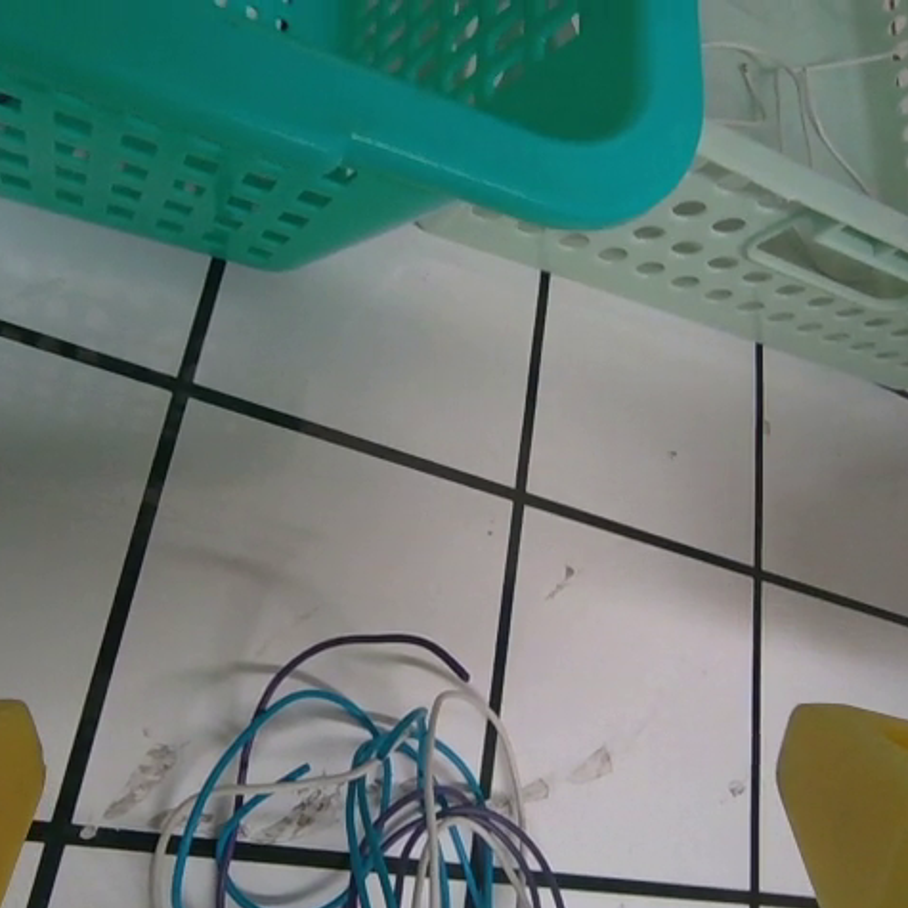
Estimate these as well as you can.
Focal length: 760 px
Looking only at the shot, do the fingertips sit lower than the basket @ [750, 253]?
yes
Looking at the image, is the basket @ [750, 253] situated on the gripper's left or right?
right
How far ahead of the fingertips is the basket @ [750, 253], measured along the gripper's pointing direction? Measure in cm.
15.3
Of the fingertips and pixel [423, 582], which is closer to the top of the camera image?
pixel [423, 582]
